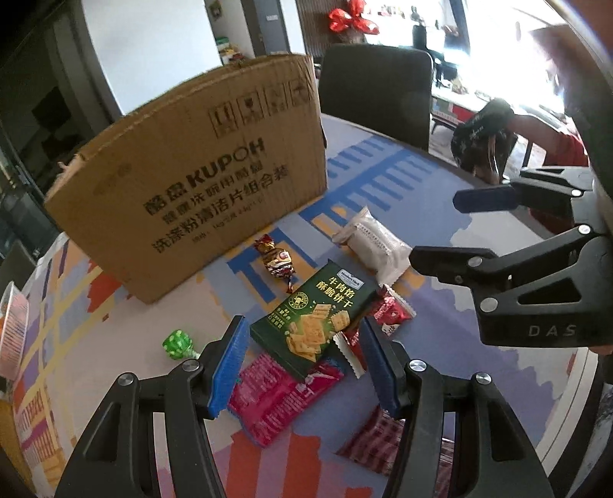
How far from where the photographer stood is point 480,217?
20.5cm

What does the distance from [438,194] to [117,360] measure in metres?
0.400

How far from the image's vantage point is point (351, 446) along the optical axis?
11.4cm

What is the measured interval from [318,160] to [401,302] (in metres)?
0.149

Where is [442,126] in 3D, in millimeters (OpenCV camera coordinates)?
(1183, -1147, 1513)

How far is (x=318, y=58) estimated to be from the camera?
1.746 meters

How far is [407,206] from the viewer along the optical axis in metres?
0.226

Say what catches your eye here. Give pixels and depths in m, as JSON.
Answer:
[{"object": "green cracker pack", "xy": [316, 318], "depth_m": 0.155}]

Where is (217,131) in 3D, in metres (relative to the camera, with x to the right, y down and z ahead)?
(-0.060, -0.090, 0.138)

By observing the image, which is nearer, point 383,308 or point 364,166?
point 383,308

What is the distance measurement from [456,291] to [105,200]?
0.278m

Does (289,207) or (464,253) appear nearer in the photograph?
(464,253)

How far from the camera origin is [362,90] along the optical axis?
1.839 ft

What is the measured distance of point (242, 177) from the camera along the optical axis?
7.00 inches

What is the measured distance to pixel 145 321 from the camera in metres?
0.195

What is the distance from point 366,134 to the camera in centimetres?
32.2

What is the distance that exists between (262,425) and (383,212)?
217 millimetres
